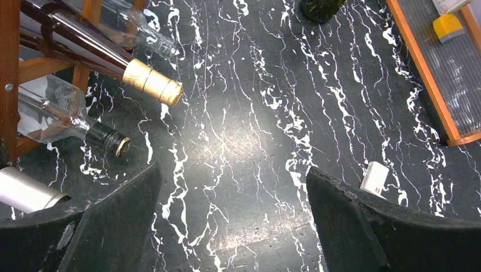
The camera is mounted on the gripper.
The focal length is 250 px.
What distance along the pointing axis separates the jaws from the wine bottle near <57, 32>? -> ~16 cm
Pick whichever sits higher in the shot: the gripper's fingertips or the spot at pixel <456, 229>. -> the gripper's fingertips
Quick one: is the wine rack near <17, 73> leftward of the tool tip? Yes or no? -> yes
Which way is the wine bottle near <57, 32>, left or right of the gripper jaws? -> left
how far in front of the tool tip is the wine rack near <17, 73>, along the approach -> ~12 cm
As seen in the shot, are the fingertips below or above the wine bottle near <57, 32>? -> below
